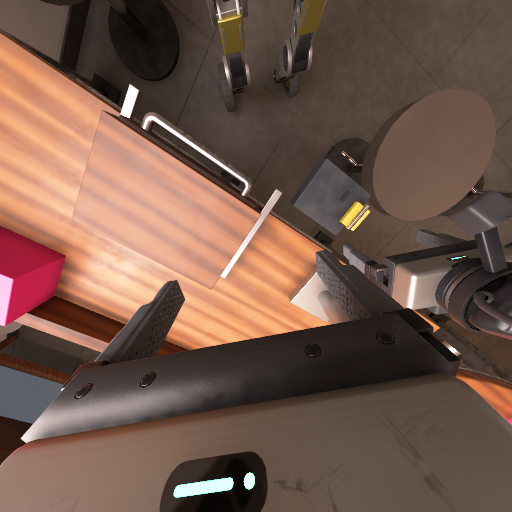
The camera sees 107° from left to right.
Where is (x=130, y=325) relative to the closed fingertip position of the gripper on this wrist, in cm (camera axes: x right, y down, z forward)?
(-6.4, 2.3, -4.6)

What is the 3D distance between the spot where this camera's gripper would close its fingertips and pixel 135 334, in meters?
0.082

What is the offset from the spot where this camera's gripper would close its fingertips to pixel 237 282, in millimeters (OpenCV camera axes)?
(-50, 65, 427)

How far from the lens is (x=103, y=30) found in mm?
1020

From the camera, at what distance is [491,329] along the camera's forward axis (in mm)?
148

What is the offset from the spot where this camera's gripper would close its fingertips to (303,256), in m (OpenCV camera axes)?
(0.146, -0.015, 0.398)

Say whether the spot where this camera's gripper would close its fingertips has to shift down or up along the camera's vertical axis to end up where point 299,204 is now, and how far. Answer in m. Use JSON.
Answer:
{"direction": "up", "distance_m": 0.138}

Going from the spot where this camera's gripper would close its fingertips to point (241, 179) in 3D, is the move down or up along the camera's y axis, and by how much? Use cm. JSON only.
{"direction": "up", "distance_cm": 17.6}

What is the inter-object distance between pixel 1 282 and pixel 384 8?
1.975 metres

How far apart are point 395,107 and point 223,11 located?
1244mm

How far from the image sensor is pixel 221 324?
2.115 feet

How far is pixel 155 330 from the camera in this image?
0.363 feet

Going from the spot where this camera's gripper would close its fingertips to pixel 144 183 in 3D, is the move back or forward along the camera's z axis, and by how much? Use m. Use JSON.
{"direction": "forward", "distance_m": 0.206}

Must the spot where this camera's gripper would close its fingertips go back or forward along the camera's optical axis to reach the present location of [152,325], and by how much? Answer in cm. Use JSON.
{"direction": "back", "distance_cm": 4.2}

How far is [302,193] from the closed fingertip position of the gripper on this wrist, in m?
0.341

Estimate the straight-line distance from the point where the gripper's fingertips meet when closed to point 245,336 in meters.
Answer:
0.586

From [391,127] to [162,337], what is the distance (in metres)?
0.909

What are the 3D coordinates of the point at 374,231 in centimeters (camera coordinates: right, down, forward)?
(96.4, -19.9, 152.3)

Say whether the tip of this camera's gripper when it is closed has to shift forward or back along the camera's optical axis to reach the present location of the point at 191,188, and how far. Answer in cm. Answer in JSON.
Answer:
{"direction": "forward", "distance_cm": 21.2}

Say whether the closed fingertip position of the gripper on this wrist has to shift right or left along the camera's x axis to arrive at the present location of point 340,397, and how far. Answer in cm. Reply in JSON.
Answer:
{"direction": "right", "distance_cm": 2.6}
